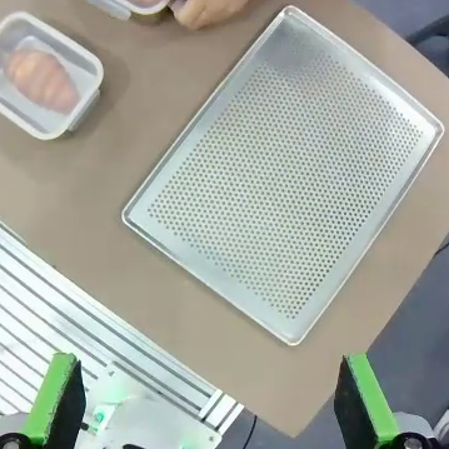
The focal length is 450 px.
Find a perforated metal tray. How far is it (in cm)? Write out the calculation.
Location: (267, 200)
Edge pixels: (201, 108), (374, 236)
Apparent span = sqrt((374 - 201)**2 + (236 - 108)**2) = 215 px
True span ~ 30.7 cm
Depth = focal length * true span / apparent span = 450 * 30.7 / 215 = 64.3 cm
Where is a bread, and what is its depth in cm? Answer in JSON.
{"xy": [36, 73], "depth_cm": 57.3}
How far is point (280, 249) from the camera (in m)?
0.62
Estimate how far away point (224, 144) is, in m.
0.62
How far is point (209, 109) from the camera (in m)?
0.62
